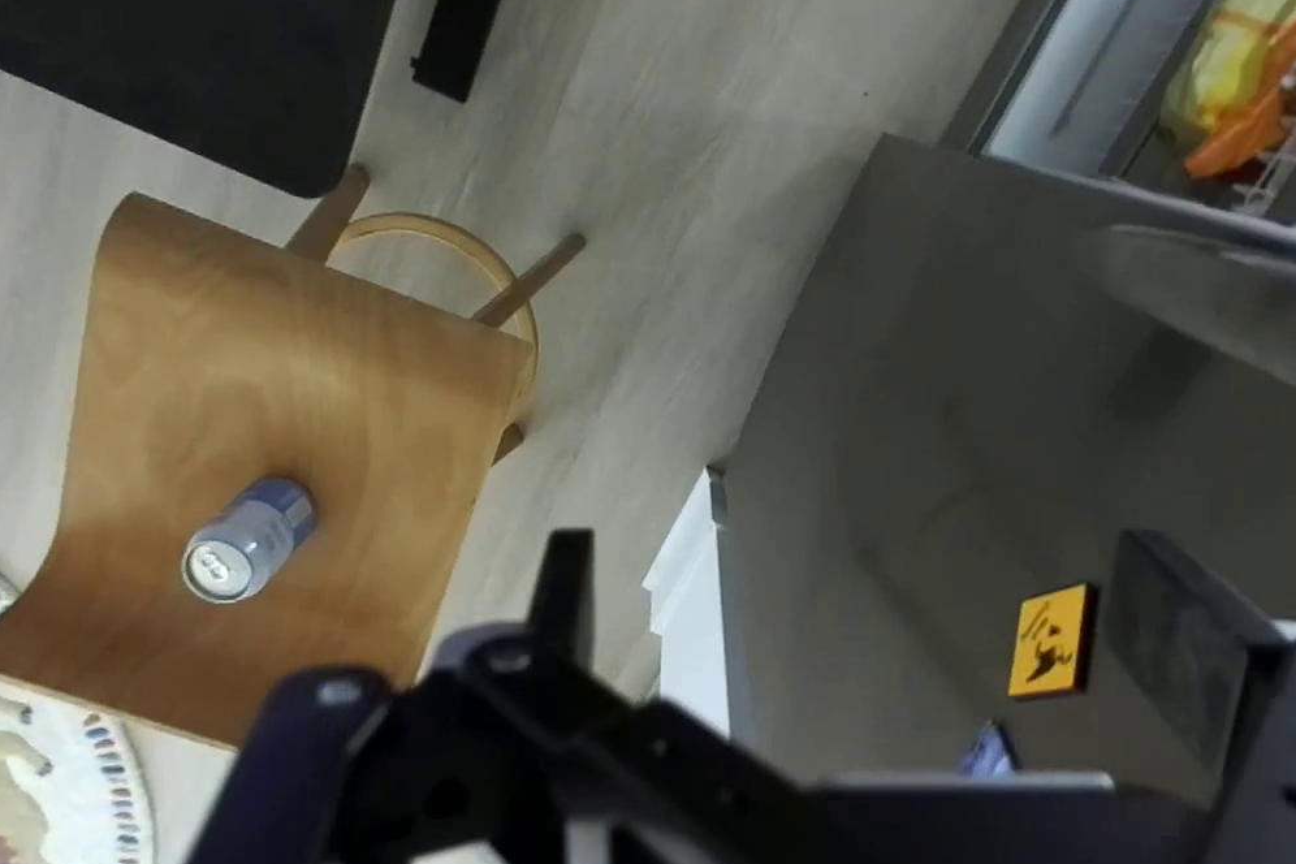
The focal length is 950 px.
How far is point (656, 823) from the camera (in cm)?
8.4
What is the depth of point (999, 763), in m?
0.448
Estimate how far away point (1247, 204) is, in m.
0.895
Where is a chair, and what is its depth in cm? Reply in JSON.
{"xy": [387, 353], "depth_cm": 81.5}
